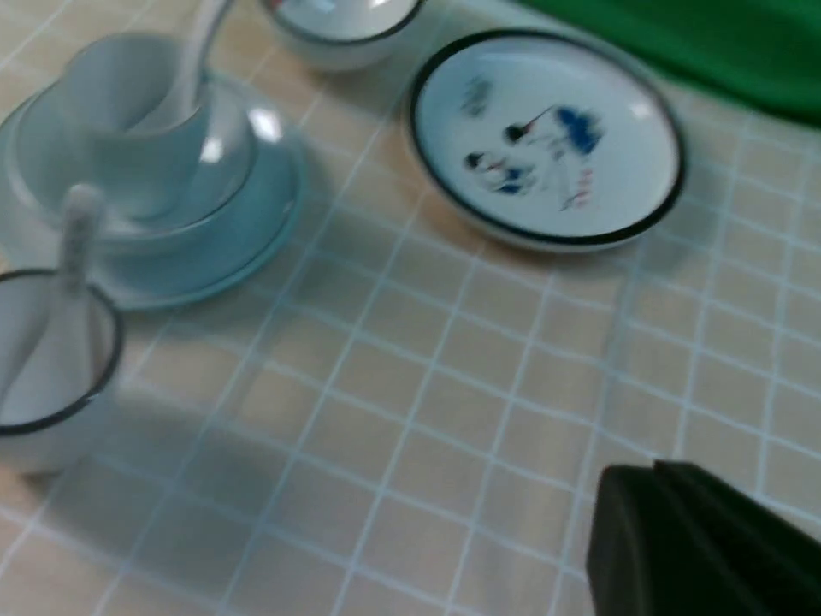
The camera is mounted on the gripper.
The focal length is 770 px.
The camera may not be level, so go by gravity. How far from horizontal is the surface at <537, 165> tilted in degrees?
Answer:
1 deg.
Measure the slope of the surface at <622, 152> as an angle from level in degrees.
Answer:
21 deg.
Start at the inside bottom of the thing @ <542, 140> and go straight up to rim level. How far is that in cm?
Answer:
1.9 centimetres.
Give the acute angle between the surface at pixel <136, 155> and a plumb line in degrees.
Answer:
2 deg.
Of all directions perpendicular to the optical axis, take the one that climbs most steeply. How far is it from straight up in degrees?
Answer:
54 deg.
